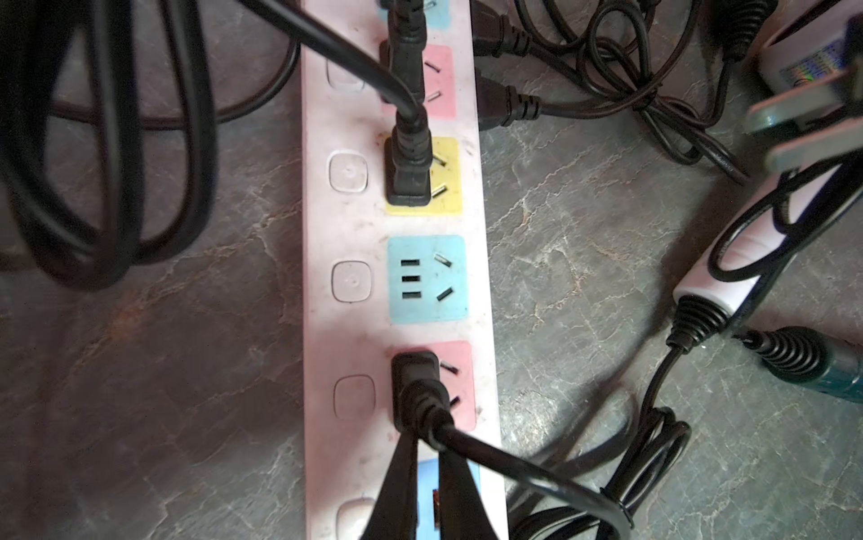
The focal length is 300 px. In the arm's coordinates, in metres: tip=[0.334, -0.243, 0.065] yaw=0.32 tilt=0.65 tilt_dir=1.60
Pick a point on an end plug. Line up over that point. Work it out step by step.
End plug: at (414, 384)
Going straight down, the gripper lands at: (428, 439)
Offset right in the picture ≈ -0.003 m
Offset up in the picture ≈ 0.014 m
Picture right, in the arm's axes = (cos(yaw), sin(yaw)) = (cos(0.32), sin(0.32)) = (0.949, 0.315)
Picture up, in the arm's axes = (-sin(yaw), cos(yaw)) = (-0.315, 0.949)
Move = offset right × picture right + offset up × picture up = -0.003 × (0.949, 0.315) + 0.014 × (-0.315, 0.949) = (-0.007, 0.012) m
Goal = tip + move = (0.334, -0.243) + (-0.007, 0.012) = (0.327, -0.231) m
Distance to move = √((-0.007)² + 0.012²) = 0.014 m
Lined up to begin with (within 0.02 m)? 0.014 < 0.02, so yes
